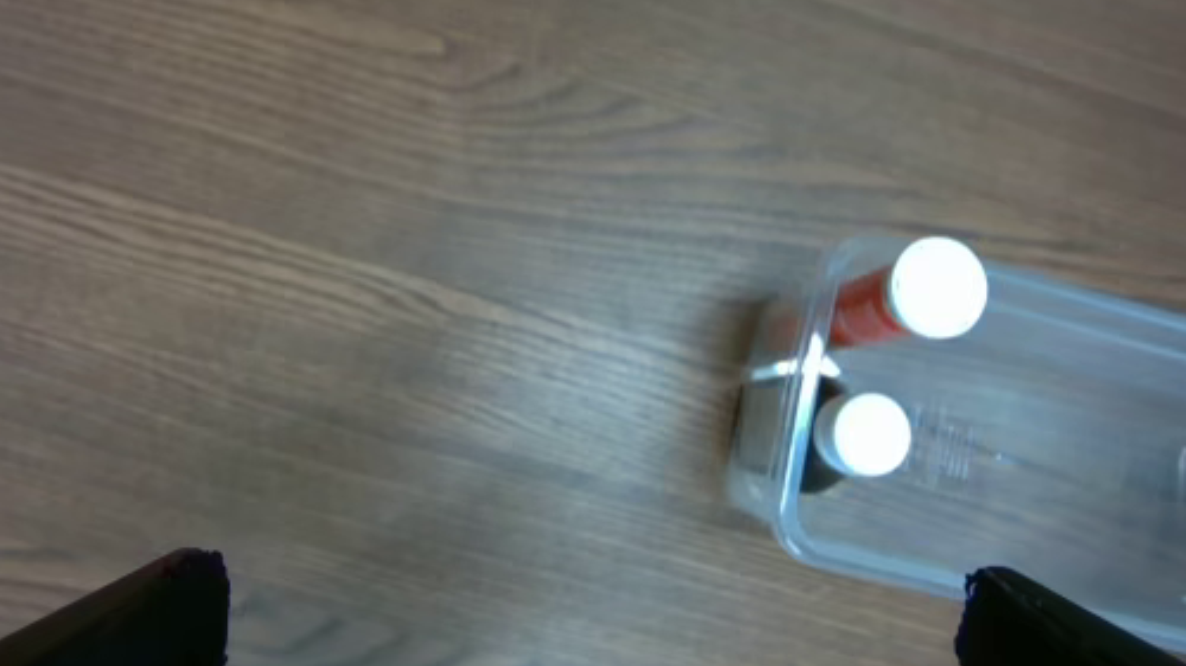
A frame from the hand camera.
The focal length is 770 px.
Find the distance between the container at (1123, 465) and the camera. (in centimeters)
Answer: Roughly 42.0 centimeters.
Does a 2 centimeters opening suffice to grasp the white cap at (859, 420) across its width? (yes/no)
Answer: no
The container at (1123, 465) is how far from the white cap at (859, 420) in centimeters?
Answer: Approximately 24.5 centimeters.
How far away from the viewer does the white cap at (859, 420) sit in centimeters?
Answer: 27.9 centimeters.
